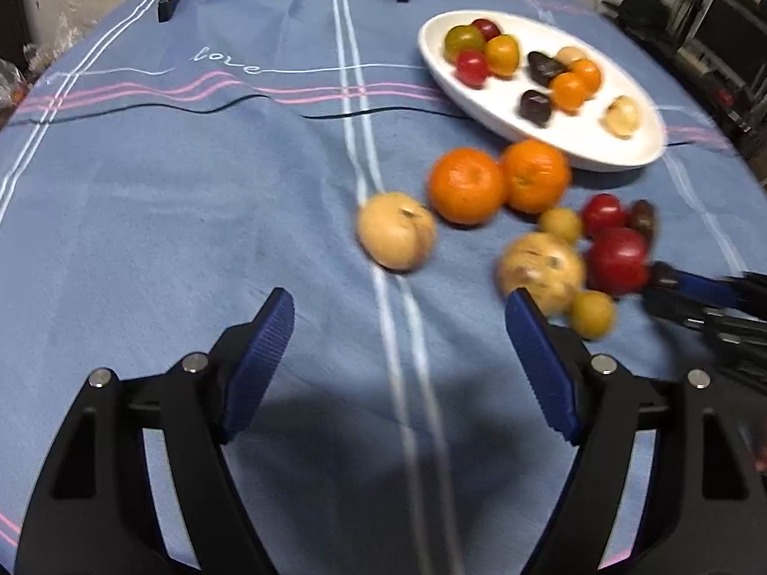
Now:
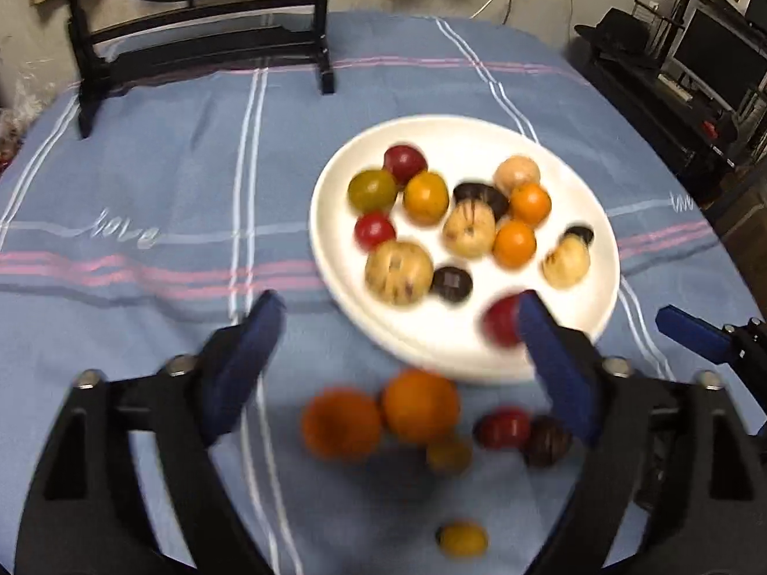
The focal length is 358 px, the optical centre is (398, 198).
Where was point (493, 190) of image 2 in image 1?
[556, 62]
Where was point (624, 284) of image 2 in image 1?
[665, 150]
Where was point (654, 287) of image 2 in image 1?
[689, 161]
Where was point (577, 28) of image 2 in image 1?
[604, 3]
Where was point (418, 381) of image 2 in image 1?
[534, 141]
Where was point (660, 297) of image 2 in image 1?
[695, 168]
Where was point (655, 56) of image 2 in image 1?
[676, 35]
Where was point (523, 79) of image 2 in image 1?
[564, 14]
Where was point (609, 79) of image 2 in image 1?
hidden
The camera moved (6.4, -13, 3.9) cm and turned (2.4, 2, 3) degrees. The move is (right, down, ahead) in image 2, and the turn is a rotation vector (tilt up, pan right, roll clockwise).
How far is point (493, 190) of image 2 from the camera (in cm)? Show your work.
Match in image 1: (556, 62)
Lens distortion: too large to triangulate
Depth by eye ≈ 29.8 cm
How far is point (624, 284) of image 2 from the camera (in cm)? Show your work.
Match in image 1: (665, 150)
Lens distortion: too large to triangulate
Depth by eye ≈ 27.2 cm
